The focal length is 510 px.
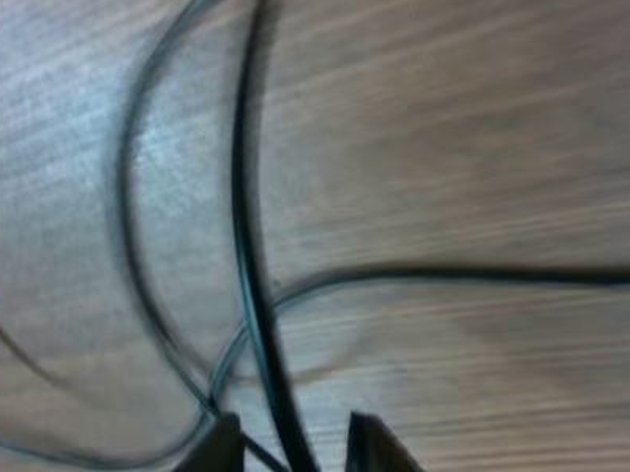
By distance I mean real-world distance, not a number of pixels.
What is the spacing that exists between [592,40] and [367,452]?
9.9 centimetres

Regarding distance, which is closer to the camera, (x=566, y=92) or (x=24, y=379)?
(x=566, y=92)

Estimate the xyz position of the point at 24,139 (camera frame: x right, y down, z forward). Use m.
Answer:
(-0.094, -0.031, 0.163)

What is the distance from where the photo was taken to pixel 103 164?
158 millimetres

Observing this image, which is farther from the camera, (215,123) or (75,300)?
(75,300)

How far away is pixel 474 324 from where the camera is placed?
0.459 feet

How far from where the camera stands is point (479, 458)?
152mm

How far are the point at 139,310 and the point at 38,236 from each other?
44 mm

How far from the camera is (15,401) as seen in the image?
20.4 centimetres

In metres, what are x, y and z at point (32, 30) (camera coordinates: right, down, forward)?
(-0.084, -0.061, 0.151)

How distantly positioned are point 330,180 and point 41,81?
0.313 ft

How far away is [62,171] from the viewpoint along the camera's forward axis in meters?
0.163

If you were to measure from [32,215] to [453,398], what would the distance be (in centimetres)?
14.9

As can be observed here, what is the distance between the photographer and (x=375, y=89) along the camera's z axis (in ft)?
0.424

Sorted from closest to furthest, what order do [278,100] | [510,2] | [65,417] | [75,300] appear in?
[510,2] → [278,100] → [75,300] → [65,417]

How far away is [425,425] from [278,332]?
52mm

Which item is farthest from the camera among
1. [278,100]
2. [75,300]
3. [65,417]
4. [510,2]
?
[65,417]

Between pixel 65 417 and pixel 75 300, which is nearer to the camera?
pixel 75 300

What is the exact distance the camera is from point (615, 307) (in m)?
0.128

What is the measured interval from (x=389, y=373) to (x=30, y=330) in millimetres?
135

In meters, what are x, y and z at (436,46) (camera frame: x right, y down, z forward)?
(0.029, -0.045, 0.122)

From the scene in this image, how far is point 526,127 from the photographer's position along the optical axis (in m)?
0.122

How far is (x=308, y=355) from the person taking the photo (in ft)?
0.517
